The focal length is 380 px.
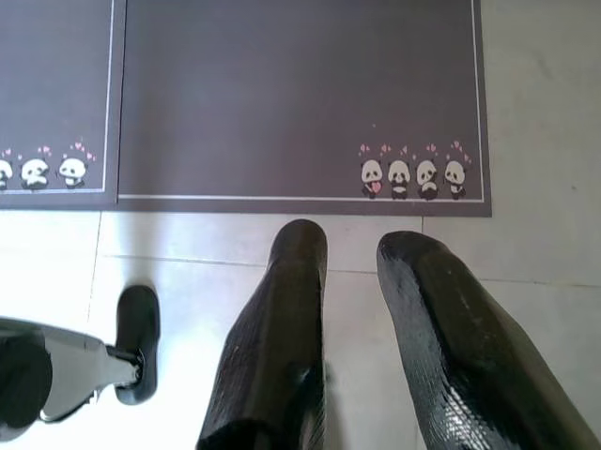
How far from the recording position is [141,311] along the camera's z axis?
607 millimetres

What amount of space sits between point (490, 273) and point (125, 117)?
0.69m

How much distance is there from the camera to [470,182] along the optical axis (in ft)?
2.17

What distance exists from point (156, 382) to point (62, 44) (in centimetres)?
61.2

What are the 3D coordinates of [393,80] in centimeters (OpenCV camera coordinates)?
(16.4, -25.1, 67.6)

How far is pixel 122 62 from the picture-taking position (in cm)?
66.6

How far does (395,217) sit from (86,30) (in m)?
0.64

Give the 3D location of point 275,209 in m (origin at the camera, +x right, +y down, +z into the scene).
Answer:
(-0.045, -0.018, 0.646)

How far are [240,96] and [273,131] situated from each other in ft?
0.28

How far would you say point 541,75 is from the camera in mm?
695

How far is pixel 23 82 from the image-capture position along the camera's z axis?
2.165 ft

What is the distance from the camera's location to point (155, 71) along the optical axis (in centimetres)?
66.5

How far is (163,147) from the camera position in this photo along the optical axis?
65.2 centimetres

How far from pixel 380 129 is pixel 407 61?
0.458 feet

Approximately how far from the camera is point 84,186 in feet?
2.12

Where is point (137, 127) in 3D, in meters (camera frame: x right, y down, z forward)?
(-0.287, -0.160, 0.654)

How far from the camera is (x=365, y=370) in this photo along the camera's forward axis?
2.035 ft

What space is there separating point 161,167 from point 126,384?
0.35 meters
